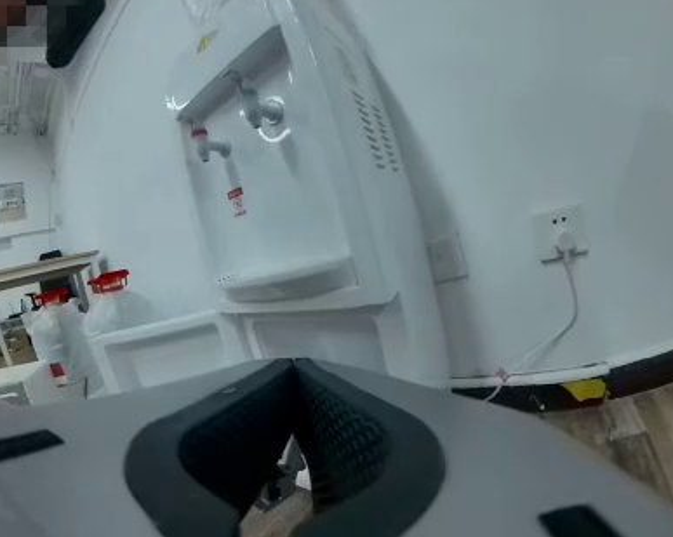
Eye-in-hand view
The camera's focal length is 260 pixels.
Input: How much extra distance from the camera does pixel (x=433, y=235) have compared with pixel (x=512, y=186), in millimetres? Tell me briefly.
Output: Roughly 85 millimetres.
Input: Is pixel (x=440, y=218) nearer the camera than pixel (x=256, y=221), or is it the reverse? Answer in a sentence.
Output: Pretty sure it's pixel (x=256, y=221).
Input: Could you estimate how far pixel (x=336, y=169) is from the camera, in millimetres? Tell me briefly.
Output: 258 millimetres.
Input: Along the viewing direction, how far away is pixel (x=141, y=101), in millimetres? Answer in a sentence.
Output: That's 855 millimetres.
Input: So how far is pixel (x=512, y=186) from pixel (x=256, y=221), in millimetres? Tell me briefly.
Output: About 439 millimetres apart.
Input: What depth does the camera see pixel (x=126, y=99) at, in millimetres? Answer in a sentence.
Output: The depth is 926 millimetres.
